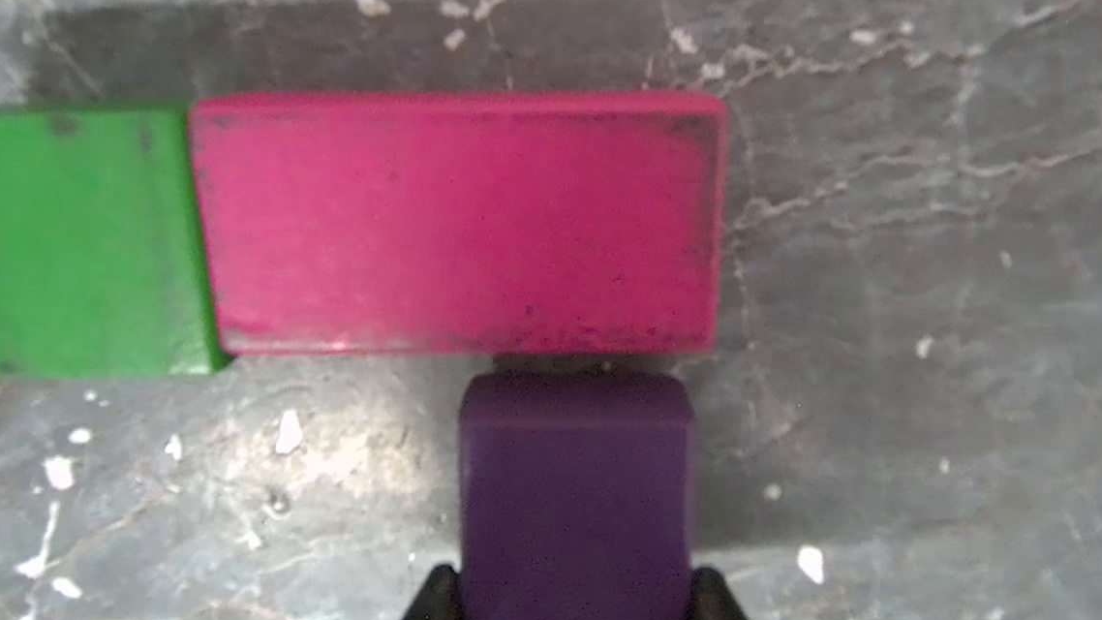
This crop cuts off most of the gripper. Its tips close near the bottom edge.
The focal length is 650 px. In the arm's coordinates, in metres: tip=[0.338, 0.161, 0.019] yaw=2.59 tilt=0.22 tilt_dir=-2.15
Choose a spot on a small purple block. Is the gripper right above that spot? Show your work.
Small purple block: at (574, 446)
Going straight down, the gripper lands at: (587, 594)
Gap right in the picture ≈ -0.002 m
Gap up in the picture ≈ 0.028 m
Picture right, in the arm's axes = (cos(yaw), sin(yaw)) = (cos(2.59), sin(2.59)) = (-0.852, 0.524)
Picture up, in the arm's axes = (-sin(yaw), cos(yaw)) = (-0.524, -0.852)
Move = gap right · picture right + gap up · picture up = -0.002 · (-0.852, 0.524) + 0.028 · (-0.524, -0.852) = (-0.013, -0.025) m
Goal = tip + move = (0.338, 0.161) + (-0.013, -0.025) = (0.325, 0.136) m
Length of the move = √((-0.013)² + (-0.025)²) = 0.028 m
Lined up (within 0.02 m)? 0.028 ≥ 0.02, so no
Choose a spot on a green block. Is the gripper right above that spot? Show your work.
Green block: at (71, 200)
Going straight down, the gripper lands at: (587, 594)
Gap right in the picture ≈ -0.059 m
Gap up in the picture ≈ 0.056 m
Picture right, in the arm's axes = (cos(yaw), sin(yaw)) = (cos(2.59), sin(2.59)) = (-0.852, 0.524)
Picture up, in the arm's axes = (-sin(yaw), cos(yaw)) = (-0.524, -0.852)
Move = gap right · picture right + gap up · picture up = -0.059 · (-0.852, 0.524) + 0.056 · (-0.524, -0.852) = (0.021, -0.079) m
Goal = tip + move = (0.338, 0.161) + (0.021, -0.079) = (0.359, 0.082) m
Length of the move = √(0.021² + (-0.079)²) = 0.082 m
Lined up (within 0.02 m)? 0.082 ≥ 0.02, so no
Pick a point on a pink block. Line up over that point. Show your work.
Pink block: at (491, 224)
Going straight down, the gripper lands at: (587, 594)
Gap right in the picture ≈ -0.012 m
Gap up in the picture ≈ 0.054 m
Picture right, in the arm's axes = (cos(yaw), sin(yaw)) = (cos(2.59), sin(2.59)) = (-0.852, 0.524)
Picture up, in the arm's axes = (-sin(yaw), cos(yaw)) = (-0.524, -0.852)
Move = gap right · picture right + gap up · picture up = -0.012 · (-0.852, 0.524) + 0.054 · (-0.524, -0.852) = (-0.018, -0.052) m
Goal = tip + move = (0.338, 0.161) + (-0.018, -0.052) = (0.320, 0.109) m
Length of the move = √((-0.018)² + (-0.052)²) = 0.055 m
Lined up to begin with (within 0.02 m)? 0.055 ≥ 0.02, so no
